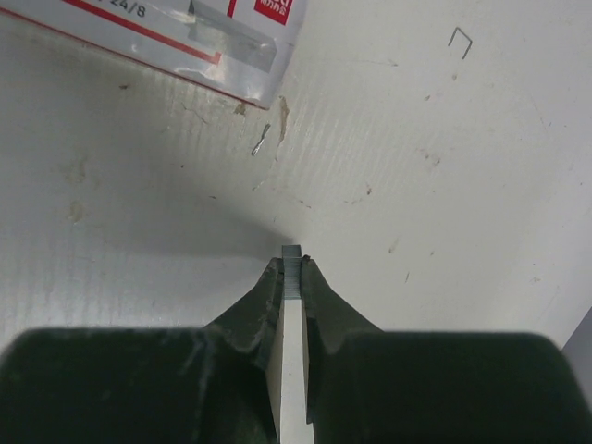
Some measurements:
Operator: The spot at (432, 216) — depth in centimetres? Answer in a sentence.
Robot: The photo places the spot at (432, 216) at a depth of 19.6cm.
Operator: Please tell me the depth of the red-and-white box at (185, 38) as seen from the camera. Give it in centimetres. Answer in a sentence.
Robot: The camera is separated from the red-and-white box at (185, 38) by 8.9cm.
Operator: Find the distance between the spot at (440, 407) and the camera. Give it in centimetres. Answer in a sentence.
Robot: Measured from the camera, the spot at (440, 407) is 3.0cm away.
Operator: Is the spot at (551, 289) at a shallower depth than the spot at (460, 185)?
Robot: no
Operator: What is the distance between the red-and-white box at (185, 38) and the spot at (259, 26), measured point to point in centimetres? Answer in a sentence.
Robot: The red-and-white box at (185, 38) and the spot at (259, 26) sit about 2.1cm from each other.
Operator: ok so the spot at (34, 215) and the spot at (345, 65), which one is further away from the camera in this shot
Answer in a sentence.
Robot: In terms of distance to the camera, between the spot at (34, 215) and the spot at (345, 65) the larger belongs to the spot at (345, 65).
